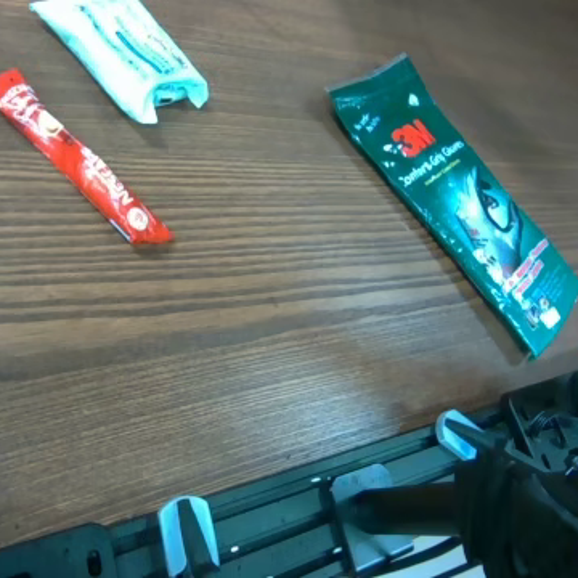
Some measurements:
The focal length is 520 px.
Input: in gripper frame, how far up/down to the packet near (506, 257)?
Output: Shift 104 mm down.
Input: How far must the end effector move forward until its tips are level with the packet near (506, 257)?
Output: 357 mm ahead.
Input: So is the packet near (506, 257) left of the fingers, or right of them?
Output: That's right.
